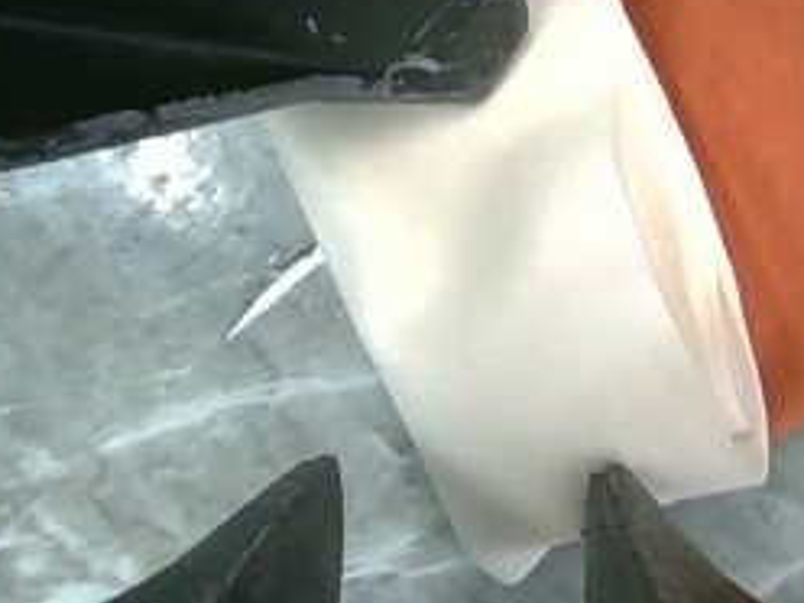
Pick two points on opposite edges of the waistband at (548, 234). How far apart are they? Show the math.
True span: about 4.6 cm
Edge pixels: (351, 317), (698, 172)
Span in the image = sqrt((698 - 351)^2 + (317 - 172)^2) = 376 px
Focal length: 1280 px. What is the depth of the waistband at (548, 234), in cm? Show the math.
Depth = focal length * true span / span in the image = 1280 * 4.6 / 376 = 15.7 cm
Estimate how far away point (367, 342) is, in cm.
15.7
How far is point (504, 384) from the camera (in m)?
0.153
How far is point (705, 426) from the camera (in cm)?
15.1
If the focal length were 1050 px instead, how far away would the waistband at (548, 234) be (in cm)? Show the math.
Depth = focal length * true span / span in the image = 1050 * 4.6 / 376 = 12.8 cm
